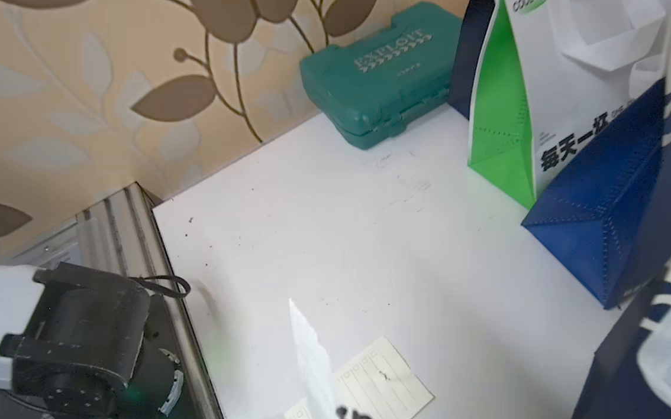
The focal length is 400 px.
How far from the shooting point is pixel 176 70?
0.541 metres

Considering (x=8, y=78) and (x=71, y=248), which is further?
(x=71, y=248)

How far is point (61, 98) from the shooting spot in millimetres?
493

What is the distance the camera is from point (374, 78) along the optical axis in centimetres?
55.3

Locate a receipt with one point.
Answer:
[310, 350]

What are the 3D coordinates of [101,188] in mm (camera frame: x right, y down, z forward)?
(-334, -27, 577)

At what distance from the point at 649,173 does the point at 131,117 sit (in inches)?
22.43

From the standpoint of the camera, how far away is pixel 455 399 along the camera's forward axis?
0.322m

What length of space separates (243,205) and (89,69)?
238mm

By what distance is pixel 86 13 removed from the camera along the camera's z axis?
46.2 cm

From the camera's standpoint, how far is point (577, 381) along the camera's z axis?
31.0cm

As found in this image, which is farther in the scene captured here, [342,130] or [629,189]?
[342,130]

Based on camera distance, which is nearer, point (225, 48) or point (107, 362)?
point (107, 362)

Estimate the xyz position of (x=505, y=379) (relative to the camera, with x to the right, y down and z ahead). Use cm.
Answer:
(14.1, 13.1, 32.3)

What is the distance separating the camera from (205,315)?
430mm

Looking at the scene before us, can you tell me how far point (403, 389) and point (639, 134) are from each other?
9.79 inches

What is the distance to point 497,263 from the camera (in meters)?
0.392

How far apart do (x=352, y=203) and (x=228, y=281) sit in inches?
6.65
